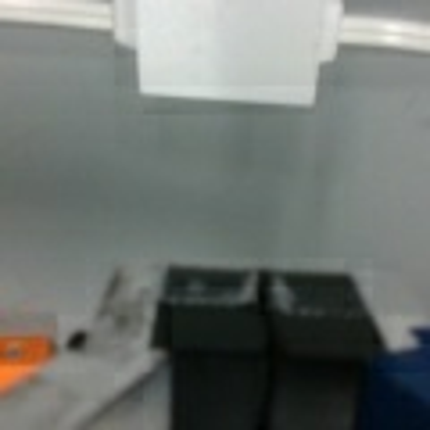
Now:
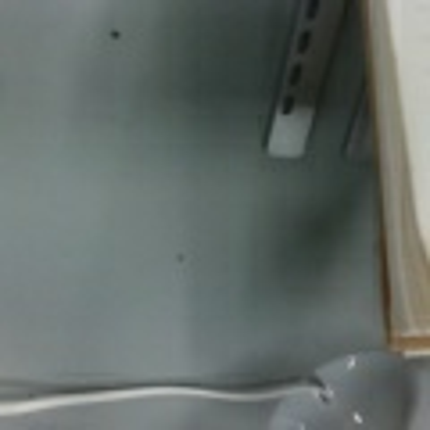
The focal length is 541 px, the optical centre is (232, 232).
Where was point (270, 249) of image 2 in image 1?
out of view
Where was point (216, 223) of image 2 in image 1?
out of view
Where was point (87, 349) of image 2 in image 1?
out of view
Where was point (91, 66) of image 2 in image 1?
out of view
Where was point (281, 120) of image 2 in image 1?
out of view
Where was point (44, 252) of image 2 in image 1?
out of view
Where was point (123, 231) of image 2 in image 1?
out of view
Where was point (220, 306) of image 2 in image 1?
out of view
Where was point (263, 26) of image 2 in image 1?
out of view
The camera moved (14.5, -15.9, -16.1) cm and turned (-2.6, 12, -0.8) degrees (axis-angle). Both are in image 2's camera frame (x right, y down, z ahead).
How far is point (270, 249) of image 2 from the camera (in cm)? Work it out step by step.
In image 1: out of view, so can't triangulate
Estimated depth ≈ 32.1 cm
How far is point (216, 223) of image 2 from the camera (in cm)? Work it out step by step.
In image 1: out of view, so can't triangulate
Estimated depth ≈ 30.3 cm
